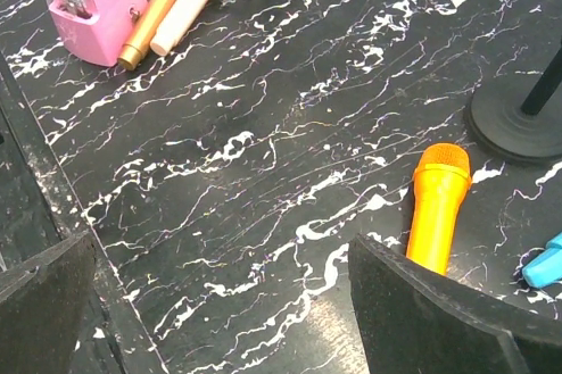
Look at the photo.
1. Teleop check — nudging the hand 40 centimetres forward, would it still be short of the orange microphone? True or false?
False.
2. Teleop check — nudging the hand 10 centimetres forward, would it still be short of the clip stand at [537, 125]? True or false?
True.
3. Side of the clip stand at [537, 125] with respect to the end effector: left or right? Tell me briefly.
Looks like right.
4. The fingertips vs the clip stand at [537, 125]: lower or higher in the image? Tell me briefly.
The fingertips are lower in the image.
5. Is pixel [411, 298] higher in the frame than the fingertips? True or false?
False.
